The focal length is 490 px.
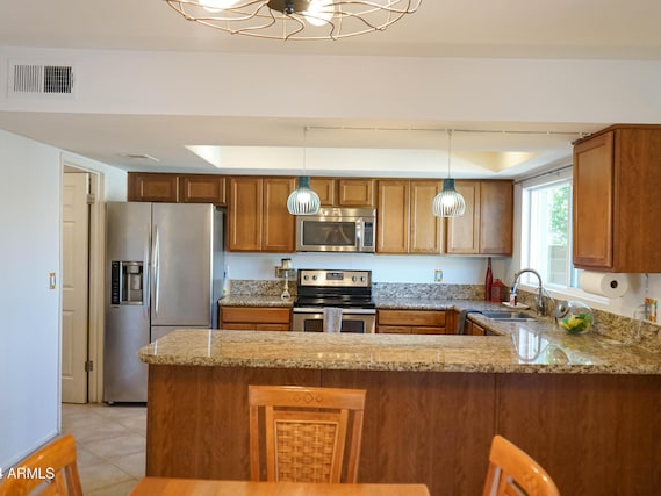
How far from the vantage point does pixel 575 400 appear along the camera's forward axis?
227 cm

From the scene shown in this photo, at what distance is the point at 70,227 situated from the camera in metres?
4.22

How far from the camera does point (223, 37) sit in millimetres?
2253

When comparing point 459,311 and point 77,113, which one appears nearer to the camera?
point 77,113

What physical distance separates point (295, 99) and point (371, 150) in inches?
88.1

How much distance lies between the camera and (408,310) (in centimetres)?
440

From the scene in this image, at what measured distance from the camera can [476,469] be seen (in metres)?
2.26

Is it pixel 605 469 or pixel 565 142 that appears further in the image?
pixel 565 142

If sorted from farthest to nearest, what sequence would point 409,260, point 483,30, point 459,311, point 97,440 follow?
point 409,260
point 459,311
point 97,440
point 483,30

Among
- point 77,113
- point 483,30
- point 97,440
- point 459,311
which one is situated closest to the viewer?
point 483,30

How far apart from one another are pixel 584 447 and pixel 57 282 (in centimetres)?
341

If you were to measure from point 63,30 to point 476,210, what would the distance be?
141 inches

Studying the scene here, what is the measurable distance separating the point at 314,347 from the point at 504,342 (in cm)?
105

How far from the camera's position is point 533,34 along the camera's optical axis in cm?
214

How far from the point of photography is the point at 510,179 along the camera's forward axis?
4591mm

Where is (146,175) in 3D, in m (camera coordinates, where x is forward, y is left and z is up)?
(4.62, 1.71, 0.67)

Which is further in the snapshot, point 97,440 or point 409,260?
point 409,260

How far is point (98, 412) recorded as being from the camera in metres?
4.06

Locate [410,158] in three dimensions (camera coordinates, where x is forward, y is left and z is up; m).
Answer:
(4.56, -0.75, 0.83)

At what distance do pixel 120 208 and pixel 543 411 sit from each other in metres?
3.57

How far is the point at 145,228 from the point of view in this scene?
4209mm

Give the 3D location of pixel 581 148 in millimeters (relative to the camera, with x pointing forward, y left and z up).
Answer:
(2700, -1399, 557)

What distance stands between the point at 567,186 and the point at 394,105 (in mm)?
1951
